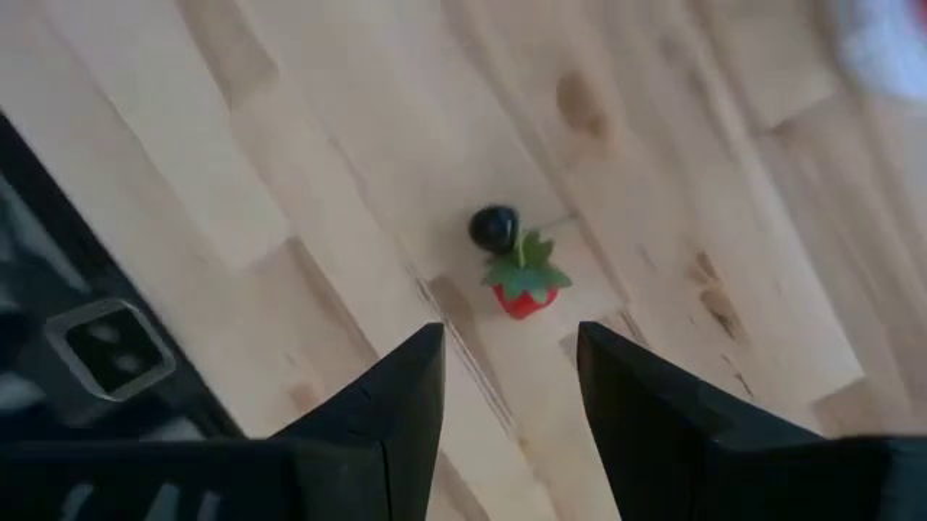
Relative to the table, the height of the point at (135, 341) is 2.6 cm.
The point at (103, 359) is 4.5 cm above the table.
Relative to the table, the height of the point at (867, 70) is 0.0 cm.
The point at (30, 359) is 5.5 cm above the table.
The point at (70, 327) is 4.4 cm above the table.
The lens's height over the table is 24.3 cm.
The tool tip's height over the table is 13.9 cm.
